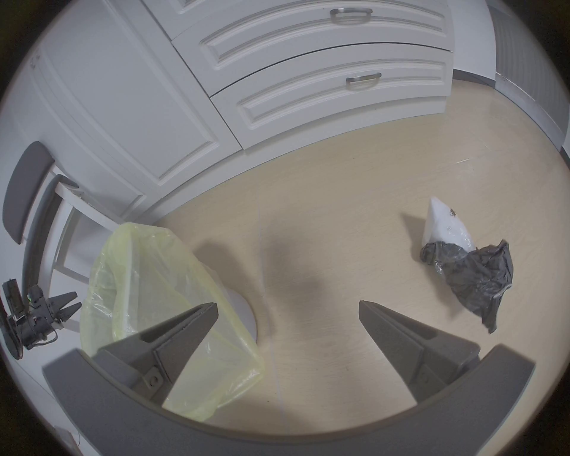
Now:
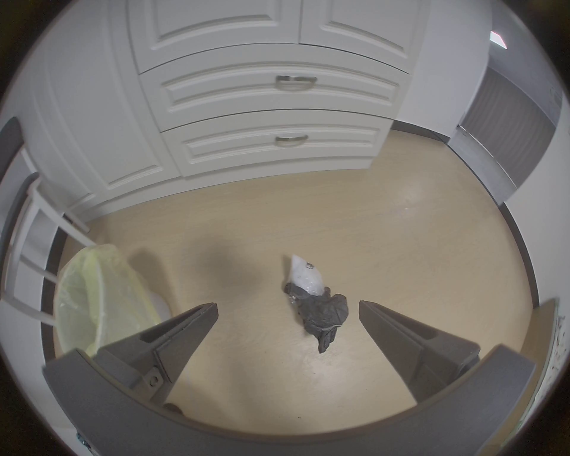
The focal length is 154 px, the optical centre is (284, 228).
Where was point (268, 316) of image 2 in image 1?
[402, 299]
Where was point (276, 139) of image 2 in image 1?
[347, 81]
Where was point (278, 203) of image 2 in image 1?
[368, 156]
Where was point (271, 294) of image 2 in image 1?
[400, 266]
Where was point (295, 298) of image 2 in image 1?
[441, 264]
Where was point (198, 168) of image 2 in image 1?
[261, 134]
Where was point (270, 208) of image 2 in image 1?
[361, 162]
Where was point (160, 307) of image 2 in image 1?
[239, 306]
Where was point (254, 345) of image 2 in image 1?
hidden
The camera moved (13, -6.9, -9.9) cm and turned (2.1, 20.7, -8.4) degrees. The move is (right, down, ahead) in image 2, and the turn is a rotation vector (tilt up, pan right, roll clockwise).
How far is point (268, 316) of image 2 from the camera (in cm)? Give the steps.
Match in image 1: (402, 299)
Lens distortion: too large to triangulate
Depth by eye: about 34.6 cm
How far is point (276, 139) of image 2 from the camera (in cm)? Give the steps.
Match in image 1: (347, 81)
Lens distortion: too large to triangulate
Depth by eye: about 45.2 cm
